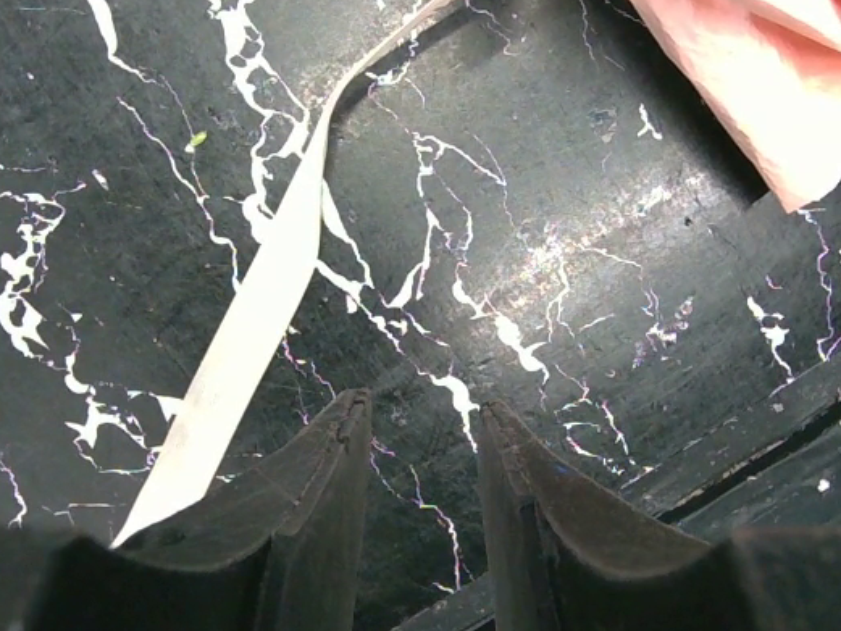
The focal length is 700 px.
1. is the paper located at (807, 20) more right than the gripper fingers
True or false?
true
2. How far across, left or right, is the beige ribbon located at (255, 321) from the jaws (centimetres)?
7.0 cm left
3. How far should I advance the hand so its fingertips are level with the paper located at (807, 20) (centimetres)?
12.7 cm
